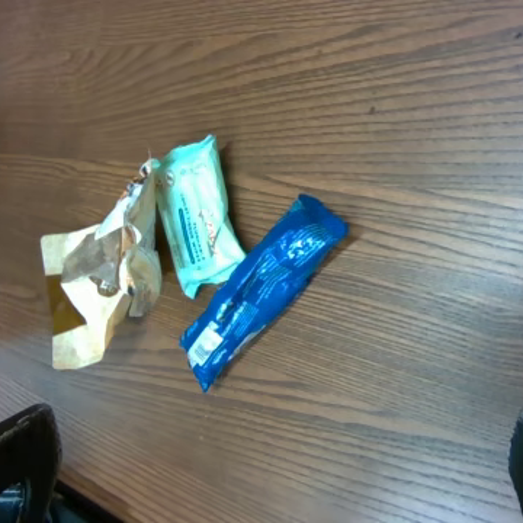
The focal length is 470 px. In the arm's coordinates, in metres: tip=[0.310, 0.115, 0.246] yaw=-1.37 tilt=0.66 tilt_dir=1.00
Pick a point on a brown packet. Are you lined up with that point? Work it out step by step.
Brown packet: at (100, 259)
Where the gripper would land if it went straight down: (466, 315)
Gap right in the picture ≈ -0.293 m
Gap up in the picture ≈ 0.039 m
Picture right, in the arm's axes = (cos(yaw), sin(yaw)) = (cos(-1.37), sin(-1.37)) = (0.199, -0.980)
Picture up, in the arm's axes = (-sin(yaw), cos(yaw)) = (0.980, 0.199)
Move = gap right · picture right + gap up · picture up = -0.293 · (0.199, -0.980) + 0.039 · (0.980, 0.199) = (-0.020, 0.295) m
Goal = tip + move = (0.310, 0.115) + (-0.020, 0.295) = (0.290, 0.410) m
Distance to move = √((-0.020)² + 0.295²) = 0.296 m
Lined up (within 0.02 m)? 0.296 ≥ 0.02, so no
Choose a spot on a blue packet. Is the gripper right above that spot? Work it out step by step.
Blue packet: at (268, 281)
Where the gripper would land if it went straight down: (466, 315)
Gap right in the picture ≈ -0.135 m
Gap up in the picture ≈ 0.022 m
Picture right, in the arm's axes = (cos(yaw), sin(yaw)) = (cos(-1.37), sin(-1.37)) = (0.199, -0.980)
Picture up, in the arm's axes = (-sin(yaw), cos(yaw)) = (0.980, 0.199)
Move = gap right · picture right + gap up · picture up = -0.135 · (0.199, -0.980) + 0.022 · (0.980, 0.199) = (-0.005, 0.137) m
Goal = tip + move = (0.310, 0.115) + (-0.005, 0.137) = (0.305, 0.252) m
Distance to move = √((-0.005)² + 0.137²) = 0.137 m
Lined up (within 0.02 m)? 0.137 ≥ 0.02, so no
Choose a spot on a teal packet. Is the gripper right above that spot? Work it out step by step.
Teal packet: at (207, 252)
Where the gripper would land if it went straight down: (466, 315)
Gap right in the picture ≈ -0.204 m
Gap up in the picture ≈ 0.046 m
Picture right, in the arm's axes = (cos(yaw), sin(yaw)) = (cos(-1.37), sin(-1.37)) = (0.199, -0.980)
Picture up, in the arm's axes = (-sin(yaw), cos(yaw)) = (0.980, 0.199)
Move = gap right · picture right + gap up · picture up = -0.204 · (0.199, -0.980) + 0.046 · (0.980, 0.199) = (0.004, 0.209) m
Goal = tip + move = (0.310, 0.115) + (0.004, 0.209) = (0.314, 0.324) m
Distance to move = √(0.004² + 0.209²) = 0.209 m
Lined up (within 0.02 m)? 0.209 ≥ 0.02, so no
